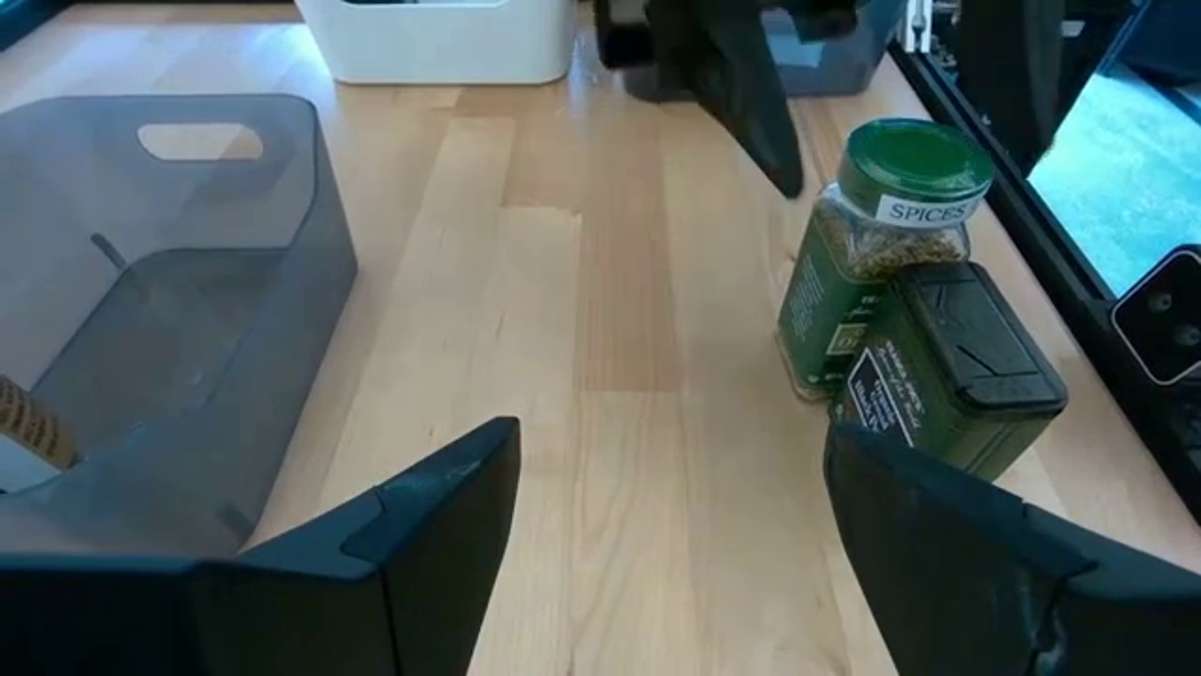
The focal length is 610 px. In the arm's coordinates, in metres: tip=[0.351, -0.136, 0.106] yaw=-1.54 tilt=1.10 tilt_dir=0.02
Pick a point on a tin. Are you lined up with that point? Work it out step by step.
Tin: pixel (954, 372)
Spot straight below the gripper: (632, 654)
Error right in the picture ≈ 0.089 m
Error up in the picture ≈ 0.050 m
Picture right, in the arm's axes = (cos(yaw), sin(yaw)) = (cos(-1.54), sin(-1.54)) = (0.031, -1.000)
Picture up, in the arm's axes = (-sin(yaw), cos(yaw)) = (1.000, 0.031)
Move = error right · picture right + error up · picture up = 0.089 · (0.031, -1.000) + 0.050 · (1.000, 0.031) = (0.053, -0.087) m
Target = tip + move = (0.351, -0.136) + (0.053, -0.087) = (0.404, -0.223) m
Distance to move = √(0.053² + (-0.087)²) = 0.102 m
Lined up (within 0.02 m)? 0.102 ≥ 0.02, so no
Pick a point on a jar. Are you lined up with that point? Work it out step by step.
Jar: pixel (882, 254)
Spot straight below the gripper: (632, 654)
Error right in the picture ≈ 0.081 m
Error up in the picture ≈ 0.096 m
Picture right, in the arm's axes = (cos(yaw), sin(yaw)) = (cos(-1.54), sin(-1.54)) = (0.031, -1.000)
Picture up, in the arm's axes = (-sin(yaw), cos(yaw)) = (1.000, 0.031)
Move = error right · picture right + error up · picture up = 0.081 · (0.031, -1.000) + 0.096 · (1.000, 0.031) = (0.099, -0.078) m
Target = tip + move = (0.351, -0.136) + (0.099, -0.078) = (0.450, -0.214) m
Distance to move = √(0.099² + (-0.078)²) = 0.126 m
Lined up (within 0.02 m)? 0.126 ≥ 0.02, so no
